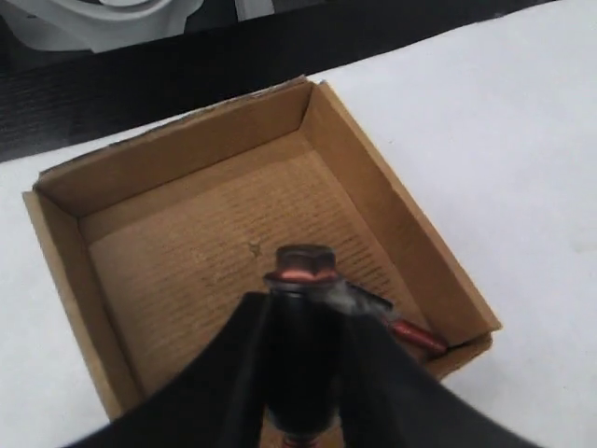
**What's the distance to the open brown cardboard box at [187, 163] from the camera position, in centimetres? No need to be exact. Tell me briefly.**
Measured from the camera, the open brown cardboard box at [187, 163] is 25 centimetres away.

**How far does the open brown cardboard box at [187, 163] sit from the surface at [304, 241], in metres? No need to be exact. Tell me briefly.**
Straight-line distance, the surface at [304, 241] to the open brown cardboard box at [187, 163]: 0.08 metres.

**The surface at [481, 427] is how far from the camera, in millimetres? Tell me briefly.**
Relative to the camera, the surface at [481, 427] sits at a depth of 64 millimetres.

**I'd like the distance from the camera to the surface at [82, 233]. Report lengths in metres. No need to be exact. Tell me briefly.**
The camera is separated from the surface at [82, 233] by 0.23 metres.

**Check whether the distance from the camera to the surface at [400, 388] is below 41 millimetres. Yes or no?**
No.

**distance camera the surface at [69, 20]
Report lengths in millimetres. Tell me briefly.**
Relative to the camera, the surface at [69, 20] sits at a depth of 332 millimetres.

